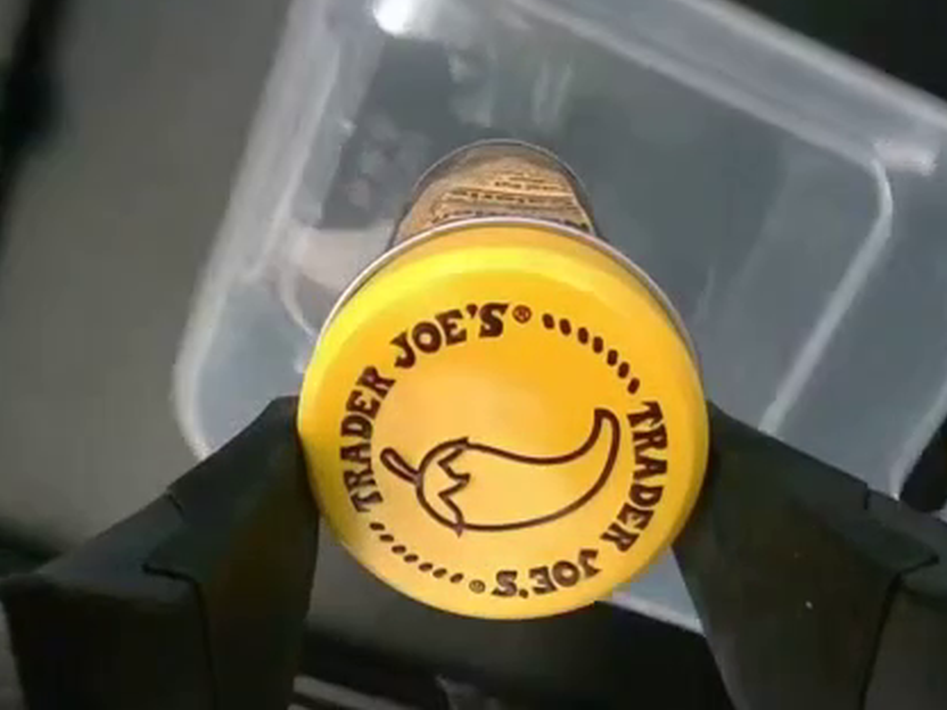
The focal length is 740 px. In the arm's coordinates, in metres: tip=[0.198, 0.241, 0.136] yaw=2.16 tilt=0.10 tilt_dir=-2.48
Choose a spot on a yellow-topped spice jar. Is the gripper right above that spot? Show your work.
Yellow-topped spice jar: pixel (506, 449)
Going straight down, the gripper lands at: (487, 435)
Error right in the picture ≈ 0.001 m
Error up in the picture ≈ 0.009 m
Picture right, in the arm's axes = (cos(yaw), sin(yaw)) = (cos(2.16), sin(2.16)) = (-0.556, 0.831)
Picture up, in the arm's axes = (-sin(yaw), cos(yaw)) = (-0.831, -0.556)
Move = error right * picture right + error up * picture up = 0.001 * (-0.556, 0.831) + 0.009 * (-0.831, -0.556) = (-0.008, -0.004) m
Target = tip + move = (0.198, 0.241) + (-0.008, -0.004) = (0.190, 0.237) m
Distance to move = sqrt((-0.008)^2 + (-0.004)^2) = 0.009 m
Lined up (within 0.02 m)? 0.009 < 0.02, so yes
